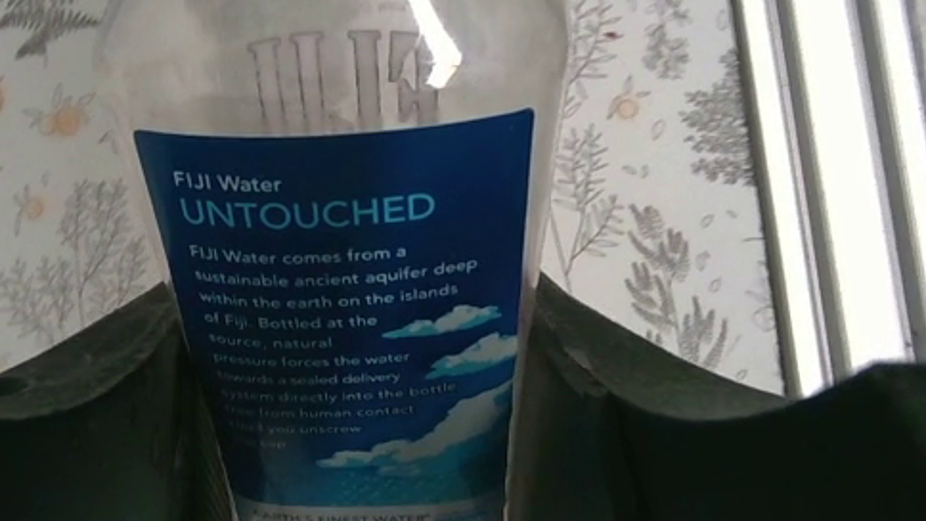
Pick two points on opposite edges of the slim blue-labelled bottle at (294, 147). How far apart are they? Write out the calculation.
Real size ≈ 4.5 cm
Edge pixels: (134, 147), (551, 147)
Size in the image = 551 − 134 = 417 px
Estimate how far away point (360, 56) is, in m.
0.07
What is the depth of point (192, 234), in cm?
8.0
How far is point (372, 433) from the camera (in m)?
0.10
